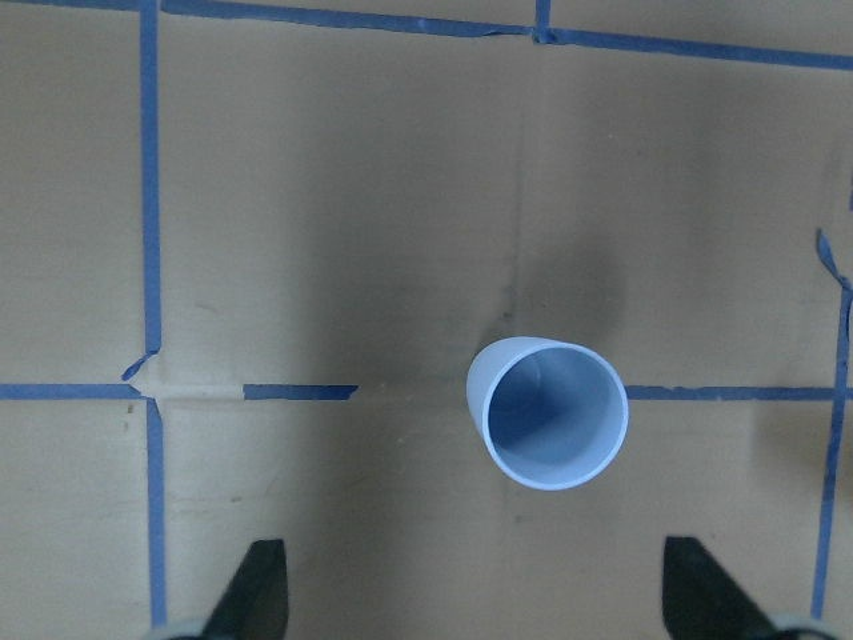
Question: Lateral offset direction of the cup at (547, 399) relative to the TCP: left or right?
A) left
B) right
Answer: B

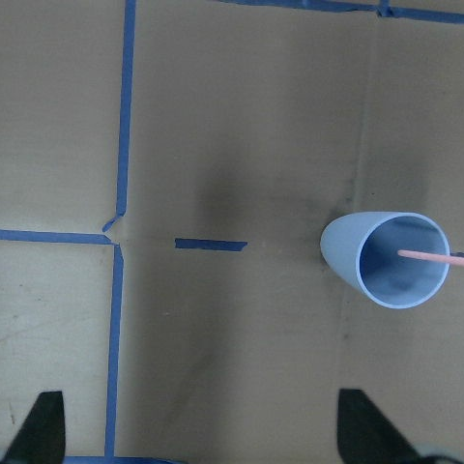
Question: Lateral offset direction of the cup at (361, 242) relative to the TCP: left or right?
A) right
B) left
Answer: A

